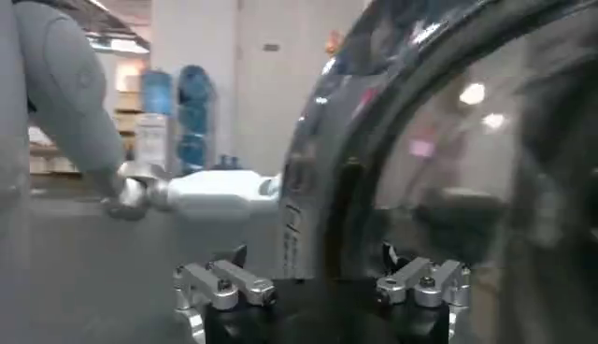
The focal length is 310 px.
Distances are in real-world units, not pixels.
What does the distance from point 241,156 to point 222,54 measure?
3.610ft

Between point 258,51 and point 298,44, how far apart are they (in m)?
0.447

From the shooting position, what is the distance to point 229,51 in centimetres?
329.2

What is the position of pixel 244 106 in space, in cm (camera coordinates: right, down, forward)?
(-64.0, -78.7, 339.2)

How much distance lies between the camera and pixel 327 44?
340.6 centimetres

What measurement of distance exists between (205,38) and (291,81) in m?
1.006

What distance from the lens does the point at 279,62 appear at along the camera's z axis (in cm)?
338.1

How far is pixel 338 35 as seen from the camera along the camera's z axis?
11.175ft

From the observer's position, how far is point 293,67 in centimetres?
339.9

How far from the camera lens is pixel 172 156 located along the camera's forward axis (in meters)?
3.060

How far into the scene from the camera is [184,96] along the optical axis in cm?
293.2

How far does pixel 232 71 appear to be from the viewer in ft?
10.884

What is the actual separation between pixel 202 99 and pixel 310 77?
1.206m

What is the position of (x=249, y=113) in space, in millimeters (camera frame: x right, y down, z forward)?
(-590, -707, 3402)

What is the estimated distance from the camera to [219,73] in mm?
3304

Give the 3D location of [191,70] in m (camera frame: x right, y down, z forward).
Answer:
(-1.045, -1.004, 2.882)
